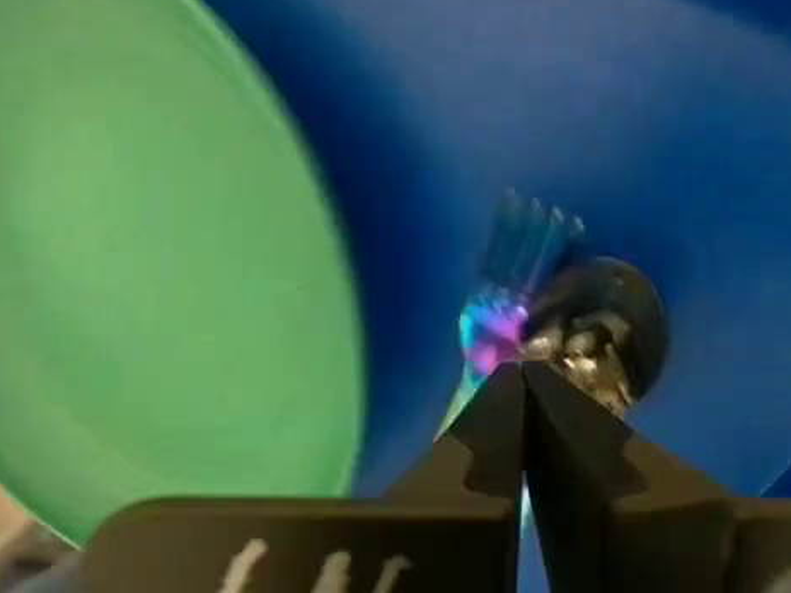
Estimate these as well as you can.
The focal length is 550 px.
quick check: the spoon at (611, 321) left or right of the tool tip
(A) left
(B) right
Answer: (B) right
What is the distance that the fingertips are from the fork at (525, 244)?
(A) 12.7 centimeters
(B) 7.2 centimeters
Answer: (B) 7.2 centimeters
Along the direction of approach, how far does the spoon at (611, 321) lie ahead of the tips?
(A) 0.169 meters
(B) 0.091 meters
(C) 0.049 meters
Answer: (C) 0.049 meters
